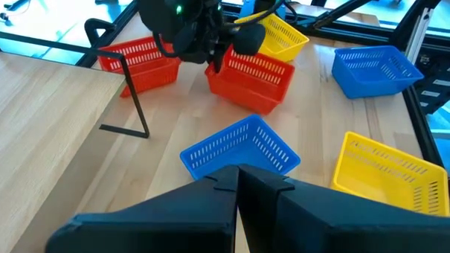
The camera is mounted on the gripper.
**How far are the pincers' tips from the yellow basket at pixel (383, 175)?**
roughly 43.3 cm

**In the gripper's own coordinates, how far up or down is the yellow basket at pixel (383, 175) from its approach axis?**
15.6 cm down

